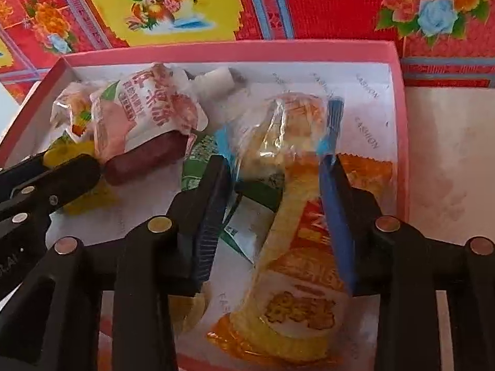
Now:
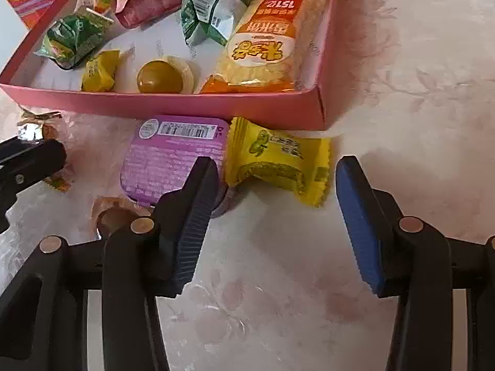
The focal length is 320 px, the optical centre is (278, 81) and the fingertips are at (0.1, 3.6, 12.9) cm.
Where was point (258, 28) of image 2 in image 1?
[304, 270]
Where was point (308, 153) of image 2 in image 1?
out of view
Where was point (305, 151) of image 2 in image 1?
out of view
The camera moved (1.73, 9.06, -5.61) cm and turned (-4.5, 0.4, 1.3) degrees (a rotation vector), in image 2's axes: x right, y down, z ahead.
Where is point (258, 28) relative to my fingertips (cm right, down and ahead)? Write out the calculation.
Match in image 1: (304, 270)
Lens distortion: too large to triangulate
Depth ~ 16.7 cm
Right of the camera = (x - centre x) * depth / focal length = (258 - 278) * 16.7 / 320 = -1.0 cm
Down from the camera = (y - centre y) * depth / focal length = (28 - 81) * 16.7 / 320 = -2.8 cm
From the fingertips = (right, down, depth) - fingertips = (-1.0, -2.8, 16.7) - (0.1, 3.6, 12.9) = (-1.1, -6.4, 3.8) cm
Would closing now pinch that exact spot? no
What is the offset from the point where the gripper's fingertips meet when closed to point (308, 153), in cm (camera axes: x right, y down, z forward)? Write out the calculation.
Match in image 1: out of view, so can't triangulate
Depth ~ 13.2 cm
Right of the camera = (x - centre x) * depth / focal length = (308 - 278) * 13.2 / 320 = 1.2 cm
Down from the camera = (y - centre y) * depth / focal length = (153 - 81) * 13.2 / 320 = 3.0 cm
From the fingertips = (right, down, depth) - fingertips = (1.2, 3.0, 13.2) - (0.1, 3.6, 12.9) = (1.1, -0.6, 0.3) cm
Would closing now pinch that exact spot? yes
